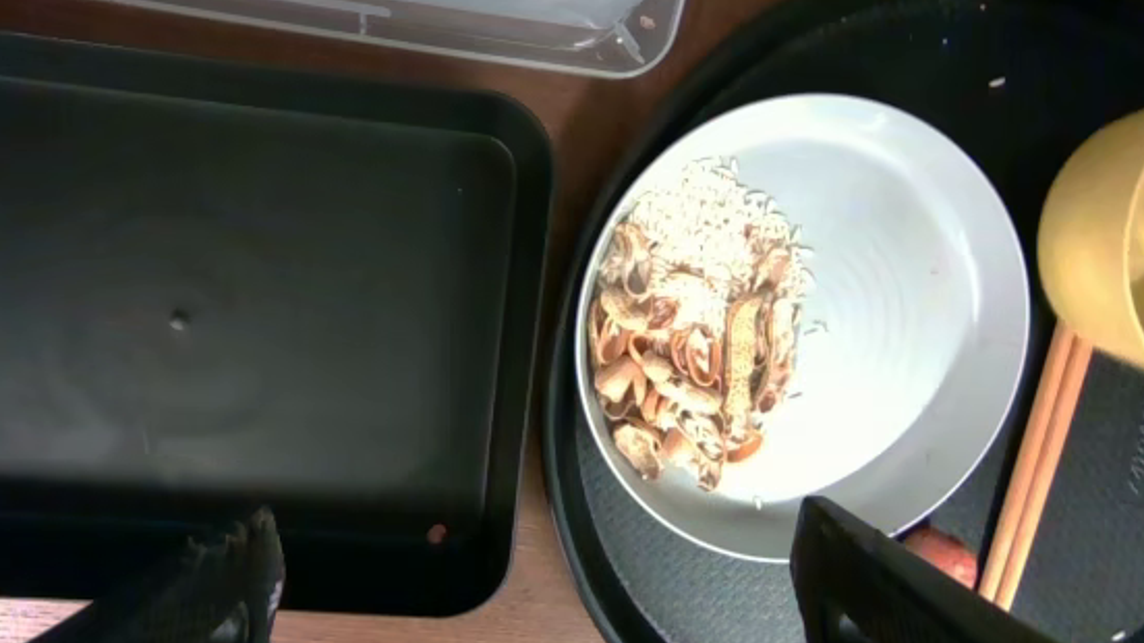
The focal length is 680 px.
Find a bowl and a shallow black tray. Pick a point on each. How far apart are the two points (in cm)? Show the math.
Bowl: pixel (883, 424), depth ~ 29.0 cm
Shallow black tray: pixel (216, 247), depth ~ 25.6 cm
Gap in the image plane ~ 28.2 cm
Depth gap = 29.0 - 25.6 = 3.4 cm
Distance = sqrt(gap in the image plane**2 + depth gap**2) = sqrt(28.2**2 + 3.4**2) = 28.4 cm
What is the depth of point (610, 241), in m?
0.260
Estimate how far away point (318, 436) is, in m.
0.269
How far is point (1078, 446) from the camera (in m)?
0.302
